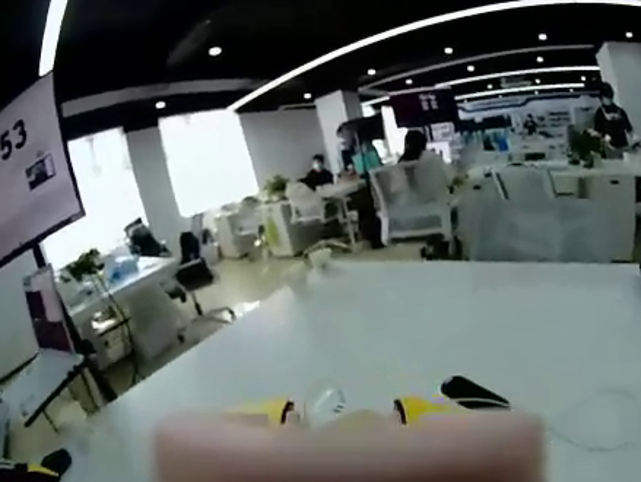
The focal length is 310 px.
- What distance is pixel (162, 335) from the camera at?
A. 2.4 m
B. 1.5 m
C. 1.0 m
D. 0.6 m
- A. 2.4 m
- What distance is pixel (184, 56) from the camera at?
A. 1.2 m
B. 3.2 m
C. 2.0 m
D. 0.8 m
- B. 3.2 m
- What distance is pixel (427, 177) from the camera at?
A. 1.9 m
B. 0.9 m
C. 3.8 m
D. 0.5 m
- A. 1.9 m
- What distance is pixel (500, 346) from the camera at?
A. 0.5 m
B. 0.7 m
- A. 0.5 m
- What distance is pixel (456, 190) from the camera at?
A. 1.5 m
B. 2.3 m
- B. 2.3 m
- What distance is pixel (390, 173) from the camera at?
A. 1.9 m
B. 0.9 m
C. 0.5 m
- A. 1.9 m
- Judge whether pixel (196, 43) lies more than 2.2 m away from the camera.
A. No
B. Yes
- B. Yes
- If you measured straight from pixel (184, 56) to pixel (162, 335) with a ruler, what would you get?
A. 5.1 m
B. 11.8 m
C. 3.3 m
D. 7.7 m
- C. 3.3 m
